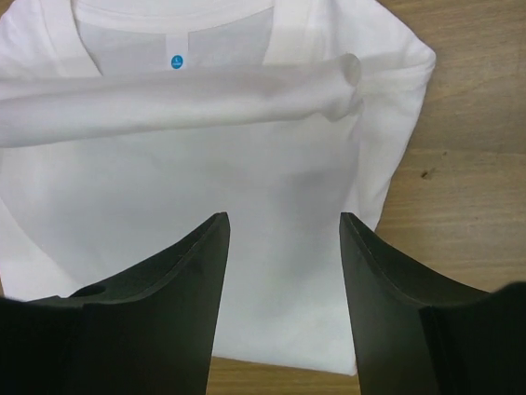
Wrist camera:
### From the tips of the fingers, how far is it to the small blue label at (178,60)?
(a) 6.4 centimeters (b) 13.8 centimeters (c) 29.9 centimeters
(b) 13.8 centimeters

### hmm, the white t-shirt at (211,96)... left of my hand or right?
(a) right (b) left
(b) left

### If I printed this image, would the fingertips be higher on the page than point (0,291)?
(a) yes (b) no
(a) yes

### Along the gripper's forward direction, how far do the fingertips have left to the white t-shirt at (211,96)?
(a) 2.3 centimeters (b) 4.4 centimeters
(b) 4.4 centimeters

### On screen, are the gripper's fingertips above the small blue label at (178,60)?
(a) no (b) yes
(a) no

